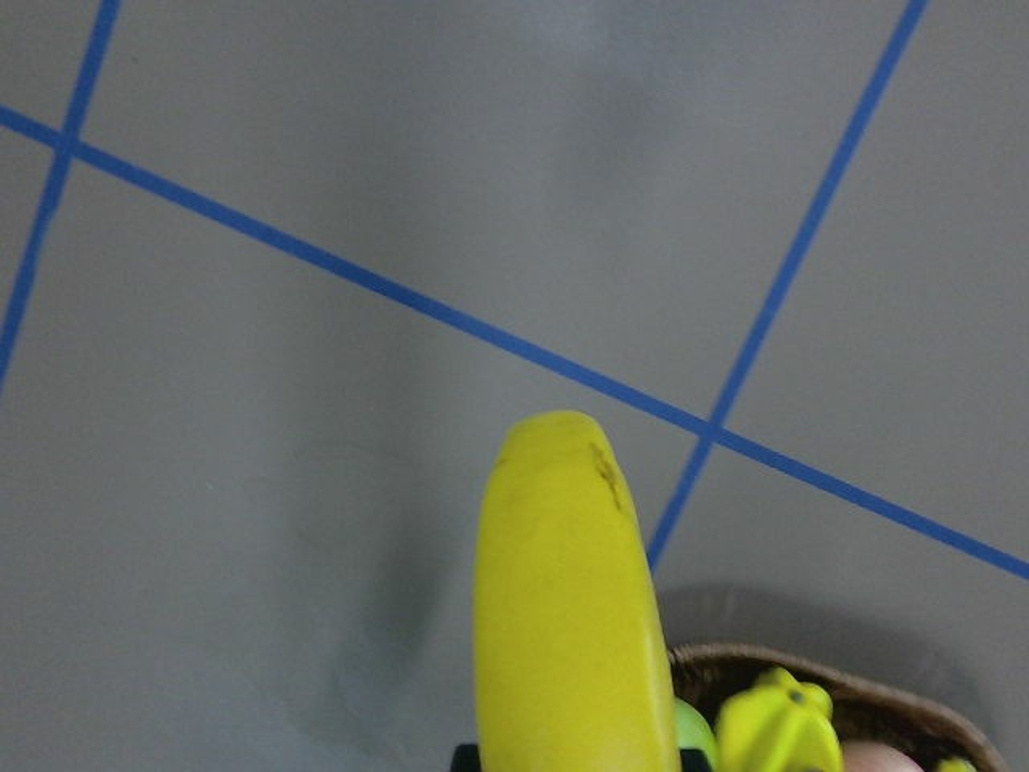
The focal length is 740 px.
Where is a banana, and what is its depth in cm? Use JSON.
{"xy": [573, 676], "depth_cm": 15.3}
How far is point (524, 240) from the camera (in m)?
0.430
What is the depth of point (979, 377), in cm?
45.5
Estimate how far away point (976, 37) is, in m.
0.417
